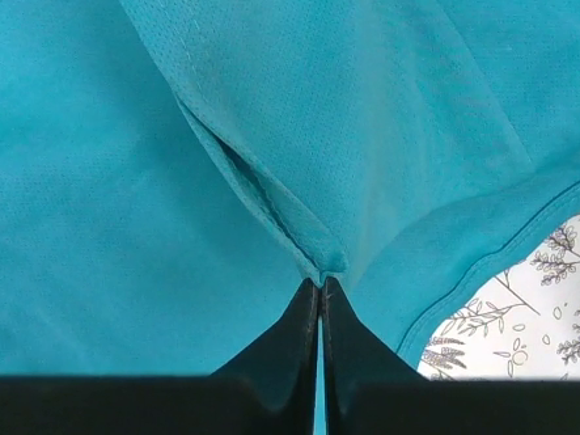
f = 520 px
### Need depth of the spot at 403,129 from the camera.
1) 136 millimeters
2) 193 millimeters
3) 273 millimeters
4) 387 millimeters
2

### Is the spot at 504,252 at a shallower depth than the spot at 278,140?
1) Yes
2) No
2

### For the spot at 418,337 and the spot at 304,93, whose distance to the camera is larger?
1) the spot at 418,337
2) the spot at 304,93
1

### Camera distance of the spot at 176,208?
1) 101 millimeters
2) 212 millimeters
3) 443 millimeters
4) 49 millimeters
2

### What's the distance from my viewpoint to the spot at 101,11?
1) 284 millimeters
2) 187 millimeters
2

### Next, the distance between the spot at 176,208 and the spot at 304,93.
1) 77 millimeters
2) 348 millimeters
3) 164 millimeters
1

